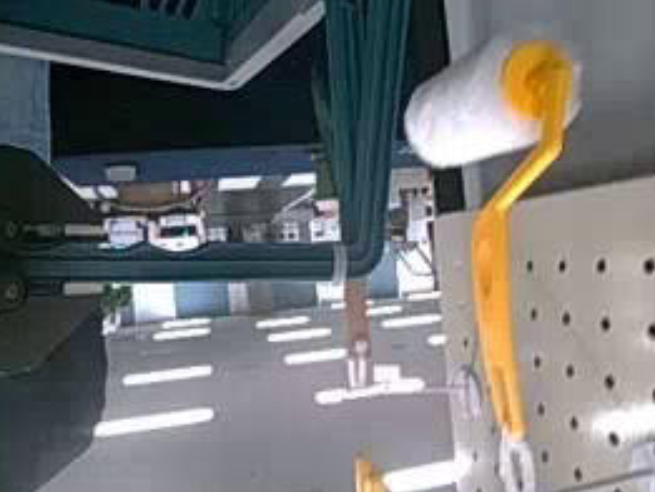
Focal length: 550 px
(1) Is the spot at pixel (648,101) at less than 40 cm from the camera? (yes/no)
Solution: yes
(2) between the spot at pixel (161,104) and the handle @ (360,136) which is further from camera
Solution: the spot at pixel (161,104)
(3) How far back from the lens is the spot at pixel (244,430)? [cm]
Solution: 379.3 cm
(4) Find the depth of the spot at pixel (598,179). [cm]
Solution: 31.4 cm
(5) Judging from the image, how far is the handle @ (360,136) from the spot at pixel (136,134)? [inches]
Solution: 54.9 in
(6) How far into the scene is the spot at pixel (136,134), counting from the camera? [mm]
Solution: 1424 mm
